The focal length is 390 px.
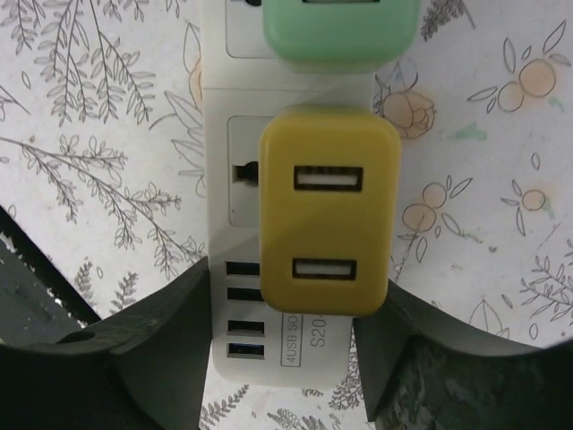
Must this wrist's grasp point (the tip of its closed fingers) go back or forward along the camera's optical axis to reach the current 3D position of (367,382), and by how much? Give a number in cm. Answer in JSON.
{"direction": "back", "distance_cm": 3.4}

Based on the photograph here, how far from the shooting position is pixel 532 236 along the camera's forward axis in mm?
147

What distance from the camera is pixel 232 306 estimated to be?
12.9 cm

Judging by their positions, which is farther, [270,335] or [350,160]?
[270,335]

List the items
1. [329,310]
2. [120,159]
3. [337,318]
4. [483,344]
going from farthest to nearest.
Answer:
[120,159] > [337,318] > [329,310] > [483,344]

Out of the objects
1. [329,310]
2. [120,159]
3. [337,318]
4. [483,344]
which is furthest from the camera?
[120,159]

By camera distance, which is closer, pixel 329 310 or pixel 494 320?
pixel 329 310

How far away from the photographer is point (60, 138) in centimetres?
14.8

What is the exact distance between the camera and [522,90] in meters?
0.13

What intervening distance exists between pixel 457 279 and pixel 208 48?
0.12 meters

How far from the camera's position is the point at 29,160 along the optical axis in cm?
15.2

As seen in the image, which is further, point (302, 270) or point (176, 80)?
point (176, 80)

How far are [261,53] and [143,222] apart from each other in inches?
3.40

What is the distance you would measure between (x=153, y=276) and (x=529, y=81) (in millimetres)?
160

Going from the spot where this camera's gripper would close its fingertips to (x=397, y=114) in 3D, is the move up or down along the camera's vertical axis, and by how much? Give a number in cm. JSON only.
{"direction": "up", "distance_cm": 5.6}

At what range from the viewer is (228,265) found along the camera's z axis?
4.92 inches

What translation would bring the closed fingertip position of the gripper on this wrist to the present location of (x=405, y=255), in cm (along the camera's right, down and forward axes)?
(4.8, -0.4, 0.4)

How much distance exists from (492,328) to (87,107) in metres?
0.18

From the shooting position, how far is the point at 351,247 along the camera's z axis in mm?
83

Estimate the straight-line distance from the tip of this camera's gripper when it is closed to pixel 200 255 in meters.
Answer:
0.04

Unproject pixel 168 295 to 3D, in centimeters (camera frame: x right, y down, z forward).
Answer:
(-3.1, 2.1, 10.3)

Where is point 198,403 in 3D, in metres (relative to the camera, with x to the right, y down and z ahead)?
(-0.027, 0.057, 0.115)

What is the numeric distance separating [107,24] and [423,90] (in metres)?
0.11

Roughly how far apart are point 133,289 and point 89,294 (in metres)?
0.02

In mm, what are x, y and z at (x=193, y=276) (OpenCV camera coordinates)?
(-29, 19, 119)

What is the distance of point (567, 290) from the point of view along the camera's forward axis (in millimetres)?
153

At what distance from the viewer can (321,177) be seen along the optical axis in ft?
0.27
